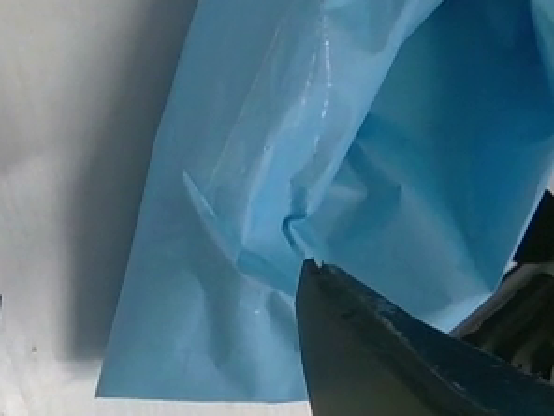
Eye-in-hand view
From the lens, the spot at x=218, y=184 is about 17.2 cm away.
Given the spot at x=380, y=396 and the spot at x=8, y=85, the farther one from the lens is the spot at x=8, y=85.
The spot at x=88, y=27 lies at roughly 16.9 cm from the camera.
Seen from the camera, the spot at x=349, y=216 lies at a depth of 19.8 cm.
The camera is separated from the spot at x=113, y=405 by 21.3 cm.
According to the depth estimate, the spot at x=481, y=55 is 20.6 cm from the camera.
